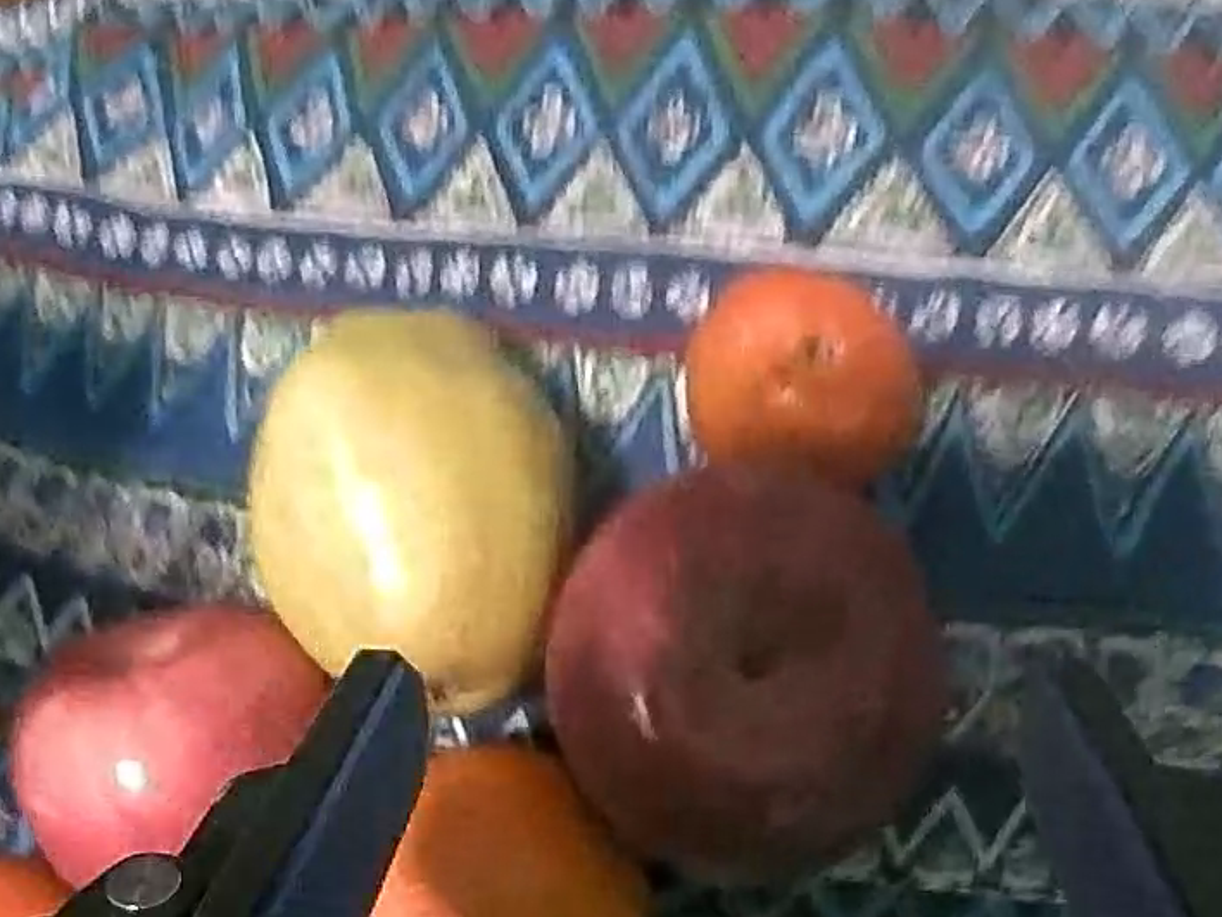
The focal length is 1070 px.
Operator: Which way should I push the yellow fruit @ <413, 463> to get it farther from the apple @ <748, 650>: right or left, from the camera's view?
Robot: Left
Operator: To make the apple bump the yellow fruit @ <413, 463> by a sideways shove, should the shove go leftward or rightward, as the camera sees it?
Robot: Leftward
